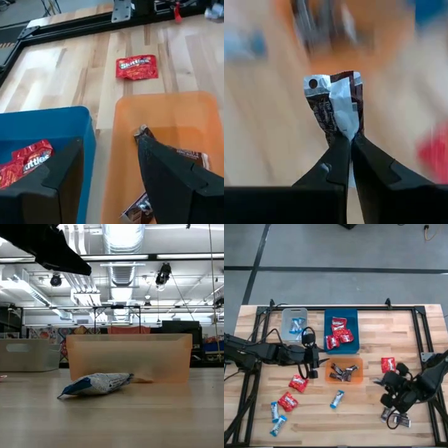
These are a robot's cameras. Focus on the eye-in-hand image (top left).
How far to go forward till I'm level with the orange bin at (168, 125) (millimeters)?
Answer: 207 mm
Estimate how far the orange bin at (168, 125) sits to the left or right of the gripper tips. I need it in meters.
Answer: Right: 0.109 m
